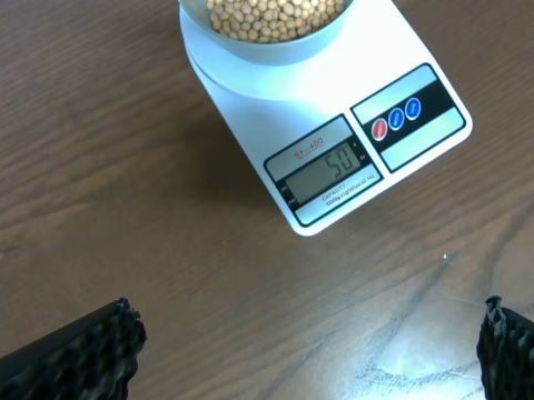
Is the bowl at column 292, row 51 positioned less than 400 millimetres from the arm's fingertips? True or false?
true
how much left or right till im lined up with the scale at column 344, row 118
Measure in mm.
22 millimetres right
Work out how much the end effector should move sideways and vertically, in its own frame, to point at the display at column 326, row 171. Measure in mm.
10 millimetres right, 22 millimetres down
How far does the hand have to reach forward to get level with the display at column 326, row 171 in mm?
167 millimetres
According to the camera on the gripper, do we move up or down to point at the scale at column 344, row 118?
up
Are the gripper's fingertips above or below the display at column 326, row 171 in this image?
below
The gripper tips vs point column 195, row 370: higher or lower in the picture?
higher
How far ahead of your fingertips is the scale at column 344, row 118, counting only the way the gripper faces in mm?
185 millimetres
